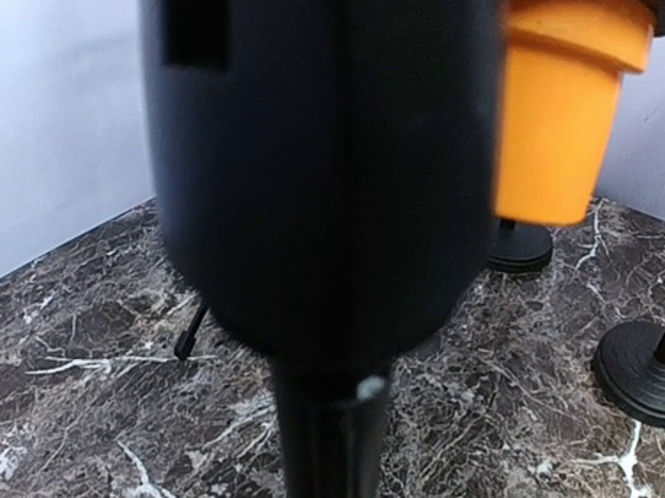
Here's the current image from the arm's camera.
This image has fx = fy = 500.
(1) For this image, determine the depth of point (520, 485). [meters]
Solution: Maybe 0.284 m.
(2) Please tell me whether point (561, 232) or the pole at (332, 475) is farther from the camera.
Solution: Point (561, 232) is more distant.
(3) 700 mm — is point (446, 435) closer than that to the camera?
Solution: Yes
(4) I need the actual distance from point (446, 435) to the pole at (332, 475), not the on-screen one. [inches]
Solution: 11.9 in
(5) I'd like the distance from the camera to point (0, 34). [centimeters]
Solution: 40.5 cm.
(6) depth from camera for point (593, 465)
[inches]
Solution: Roughly 11.4 in.
